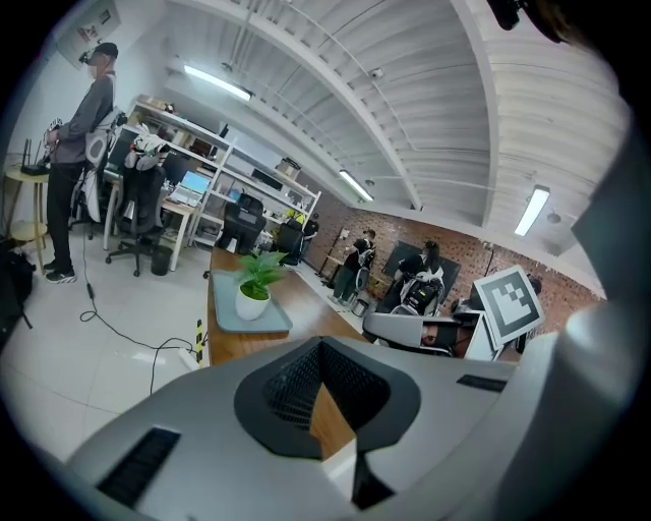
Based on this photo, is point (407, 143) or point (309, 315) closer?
point (309, 315)

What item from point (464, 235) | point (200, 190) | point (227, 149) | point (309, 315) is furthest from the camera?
point (464, 235)

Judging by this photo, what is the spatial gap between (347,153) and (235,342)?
3532 millimetres

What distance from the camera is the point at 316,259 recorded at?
5.22 metres

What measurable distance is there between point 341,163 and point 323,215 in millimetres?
2527

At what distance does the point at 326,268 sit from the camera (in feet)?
15.86

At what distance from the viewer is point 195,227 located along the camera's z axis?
81.08 inches

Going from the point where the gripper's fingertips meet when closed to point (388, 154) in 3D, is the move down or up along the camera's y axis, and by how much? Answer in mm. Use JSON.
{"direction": "up", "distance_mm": 1637}

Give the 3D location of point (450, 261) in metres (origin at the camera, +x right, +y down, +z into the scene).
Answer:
(2.053, 0.058, 2.050)

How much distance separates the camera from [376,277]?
140.61 inches

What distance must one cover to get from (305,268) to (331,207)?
250.6 cm

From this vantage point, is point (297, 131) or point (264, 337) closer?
point (264, 337)

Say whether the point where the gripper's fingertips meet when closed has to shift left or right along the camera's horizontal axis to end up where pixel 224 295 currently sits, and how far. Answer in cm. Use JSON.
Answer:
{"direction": "left", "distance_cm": 33.3}

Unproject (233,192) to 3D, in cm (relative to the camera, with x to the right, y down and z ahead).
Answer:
(-149.7, -109.3, 227.8)

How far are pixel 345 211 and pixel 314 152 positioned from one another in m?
2.40

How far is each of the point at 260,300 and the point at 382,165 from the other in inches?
131.32

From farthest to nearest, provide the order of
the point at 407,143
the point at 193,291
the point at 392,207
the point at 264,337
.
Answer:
1. the point at 392,207
2. the point at 407,143
3. the point at 193,291
4. the point at 264,337

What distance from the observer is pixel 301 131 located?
2.60m

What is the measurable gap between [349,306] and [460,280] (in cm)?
233.3

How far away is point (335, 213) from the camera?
17.519 feet

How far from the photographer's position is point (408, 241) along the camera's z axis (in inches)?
129.96

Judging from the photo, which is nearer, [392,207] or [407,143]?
[407,143]

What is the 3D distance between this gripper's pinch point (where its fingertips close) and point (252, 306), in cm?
35.0

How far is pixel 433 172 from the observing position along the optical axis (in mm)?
2082

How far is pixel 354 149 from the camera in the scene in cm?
259.0

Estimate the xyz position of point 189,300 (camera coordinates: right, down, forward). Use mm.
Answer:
(-1244, 408, 1154)

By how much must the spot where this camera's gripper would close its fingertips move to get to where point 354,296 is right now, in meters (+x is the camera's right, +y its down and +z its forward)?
(0.742, 0.859, 3.350)
